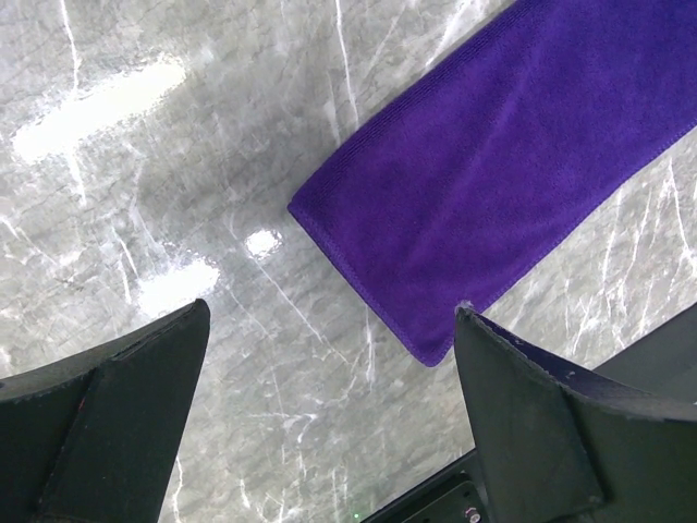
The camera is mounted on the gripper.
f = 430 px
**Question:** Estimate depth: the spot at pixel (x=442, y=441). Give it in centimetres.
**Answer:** 33.9cm from the camera.

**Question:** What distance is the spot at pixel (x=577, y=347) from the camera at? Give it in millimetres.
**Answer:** It's roughly 351mm from the lens.

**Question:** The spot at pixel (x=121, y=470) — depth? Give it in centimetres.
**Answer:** Maybe 9.3cm.

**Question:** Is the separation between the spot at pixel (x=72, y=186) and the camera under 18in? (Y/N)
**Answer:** Y

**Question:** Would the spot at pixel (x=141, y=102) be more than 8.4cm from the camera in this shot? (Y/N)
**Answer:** Y

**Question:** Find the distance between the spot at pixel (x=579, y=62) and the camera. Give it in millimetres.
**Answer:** The spot at pixel (x=579, y=62) sits about 258mm away.

